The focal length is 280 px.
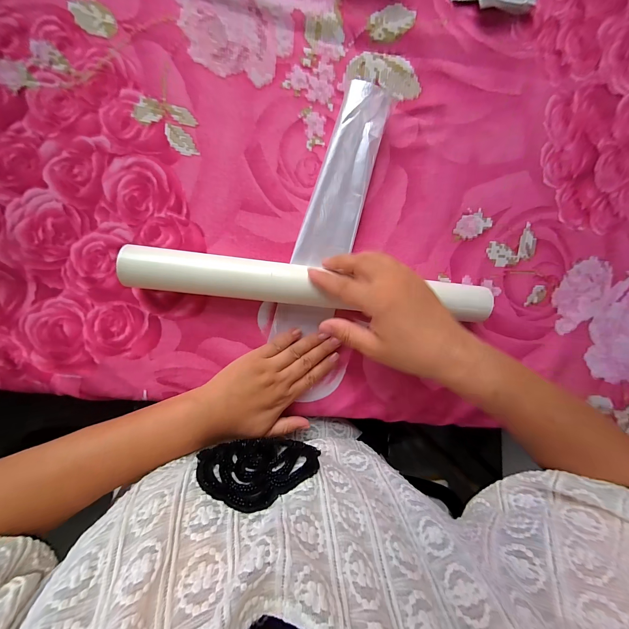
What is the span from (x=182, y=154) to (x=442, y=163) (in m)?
0.271

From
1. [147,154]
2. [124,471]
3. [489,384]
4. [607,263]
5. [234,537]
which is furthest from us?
[607,263]

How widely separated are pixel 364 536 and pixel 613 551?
162 mm

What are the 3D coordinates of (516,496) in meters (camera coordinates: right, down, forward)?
(0.174, 0.157, 0.240)

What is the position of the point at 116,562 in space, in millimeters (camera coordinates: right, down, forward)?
(-115, 144, 161)

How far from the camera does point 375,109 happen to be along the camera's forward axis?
0.880 ft

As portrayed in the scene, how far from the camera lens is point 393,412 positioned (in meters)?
0.330

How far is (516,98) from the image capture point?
30.0 centimetres

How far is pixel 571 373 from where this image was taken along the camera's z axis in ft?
1.122

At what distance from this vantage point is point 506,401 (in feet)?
0.682

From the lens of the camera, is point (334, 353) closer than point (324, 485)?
No

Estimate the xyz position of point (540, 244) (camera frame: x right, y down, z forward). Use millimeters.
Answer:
(261, -81, 321)

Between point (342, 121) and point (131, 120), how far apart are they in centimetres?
20.2

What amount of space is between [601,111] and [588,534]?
0.420 metres

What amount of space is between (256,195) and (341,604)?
12.66 inches

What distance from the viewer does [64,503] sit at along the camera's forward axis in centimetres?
20.3

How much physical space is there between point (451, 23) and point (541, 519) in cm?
46.0

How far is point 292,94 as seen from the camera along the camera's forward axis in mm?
280

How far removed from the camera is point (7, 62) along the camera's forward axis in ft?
0.817

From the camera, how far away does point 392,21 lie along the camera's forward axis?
28.0 cm

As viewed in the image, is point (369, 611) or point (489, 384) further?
point (489, 384)

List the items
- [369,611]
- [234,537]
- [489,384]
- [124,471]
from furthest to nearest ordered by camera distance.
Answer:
1. [124,471]
2. [489,384]
3. [234,537]
4. [369,611]

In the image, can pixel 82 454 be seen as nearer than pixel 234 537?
No
